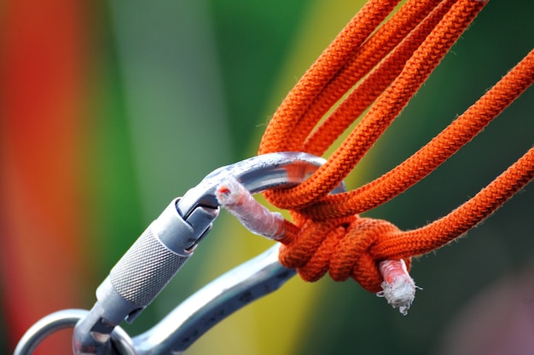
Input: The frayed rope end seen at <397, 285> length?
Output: About 1.7 centimetres
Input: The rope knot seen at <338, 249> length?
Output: About 4.1 centimetres
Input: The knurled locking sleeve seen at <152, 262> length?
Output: About 4.4 centimetres
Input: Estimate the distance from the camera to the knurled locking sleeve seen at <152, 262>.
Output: About 30.0 centimetres
